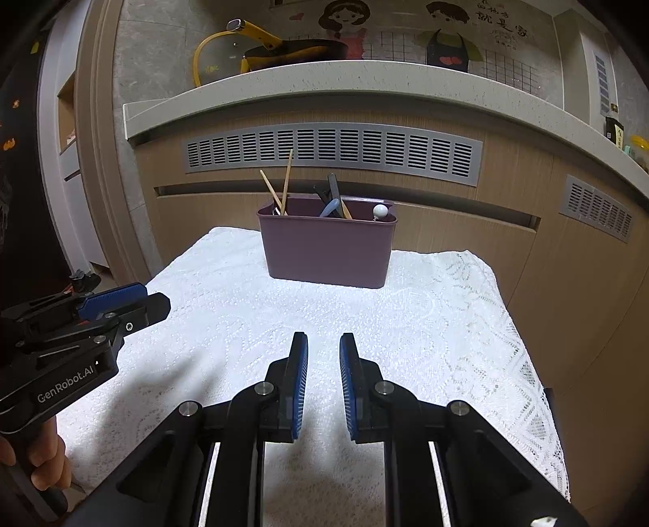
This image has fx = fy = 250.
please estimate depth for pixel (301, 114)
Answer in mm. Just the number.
358
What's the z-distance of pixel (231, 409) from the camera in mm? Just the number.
68
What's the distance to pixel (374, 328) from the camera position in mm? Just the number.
296
